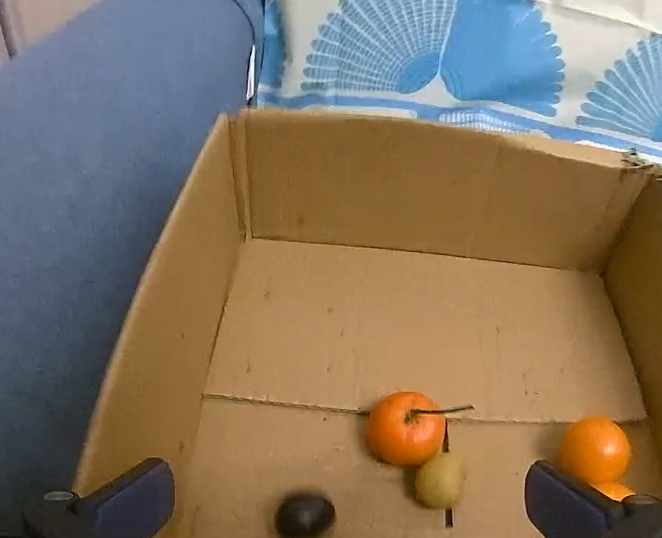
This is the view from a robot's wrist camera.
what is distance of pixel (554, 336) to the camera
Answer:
330 mm
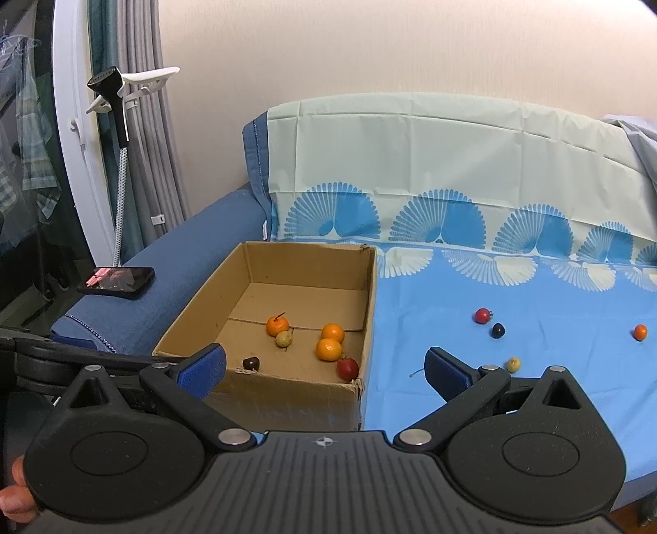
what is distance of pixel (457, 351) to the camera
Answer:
511 mm
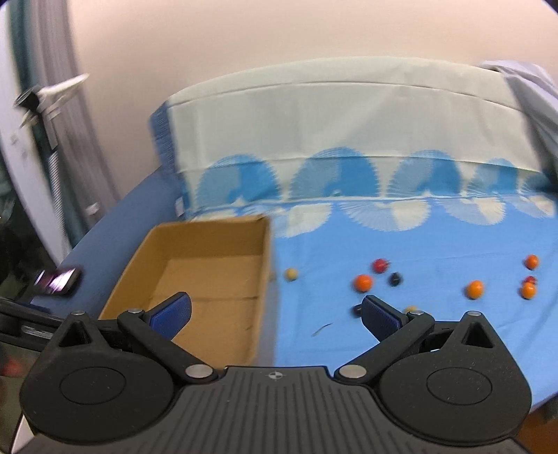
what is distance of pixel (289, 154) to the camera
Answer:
736 mm
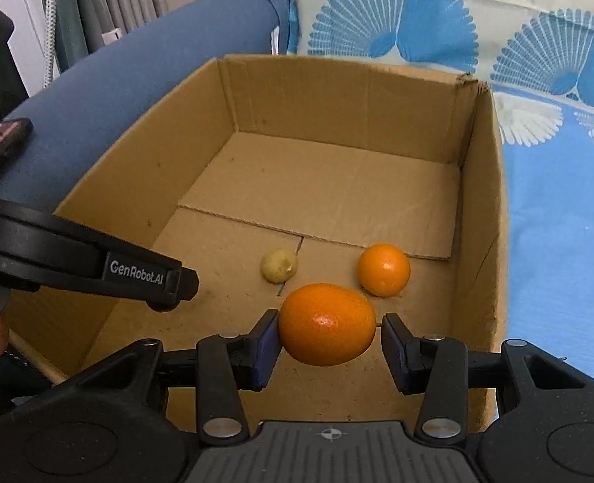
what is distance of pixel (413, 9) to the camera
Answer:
466 mm
